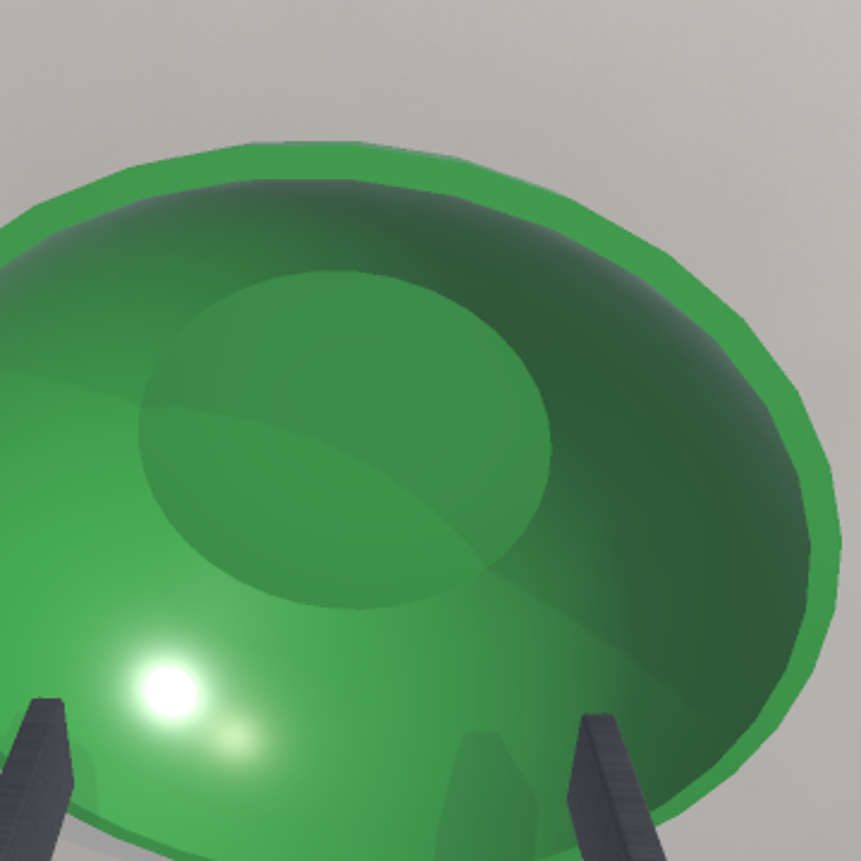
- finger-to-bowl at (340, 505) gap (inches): 1.4
